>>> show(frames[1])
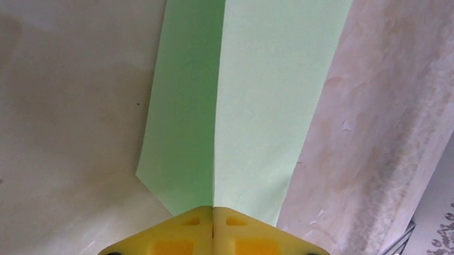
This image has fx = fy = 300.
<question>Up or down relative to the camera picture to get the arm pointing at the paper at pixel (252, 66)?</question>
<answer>Up</answer>
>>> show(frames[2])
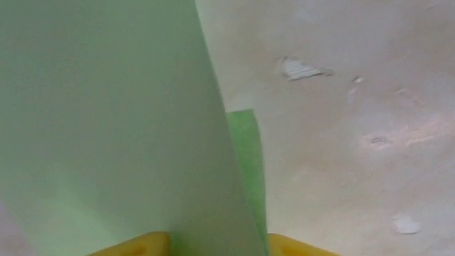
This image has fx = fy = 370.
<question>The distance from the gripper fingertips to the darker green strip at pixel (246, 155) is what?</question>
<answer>2.6 cm</answer>
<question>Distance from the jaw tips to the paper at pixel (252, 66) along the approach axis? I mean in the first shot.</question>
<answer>3.8 cm</answer>
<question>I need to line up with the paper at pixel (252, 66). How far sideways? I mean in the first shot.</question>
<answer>Right by 1.5 cm</answer>
